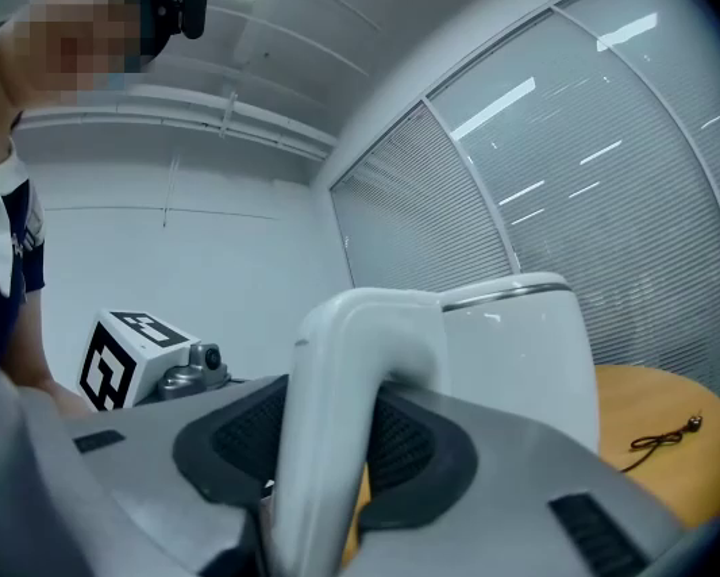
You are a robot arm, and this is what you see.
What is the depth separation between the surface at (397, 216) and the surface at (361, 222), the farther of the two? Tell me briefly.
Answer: Around 0.22 m, I think.
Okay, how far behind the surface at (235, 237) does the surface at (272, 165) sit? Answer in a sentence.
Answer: Depth difference is 0.37 m.
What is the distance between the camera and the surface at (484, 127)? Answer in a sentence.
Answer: Its depth is about 0.81 m.
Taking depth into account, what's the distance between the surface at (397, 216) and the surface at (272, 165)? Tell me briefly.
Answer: ~1.38 m
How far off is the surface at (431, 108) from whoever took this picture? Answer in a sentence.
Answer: It's 0.96 m away.
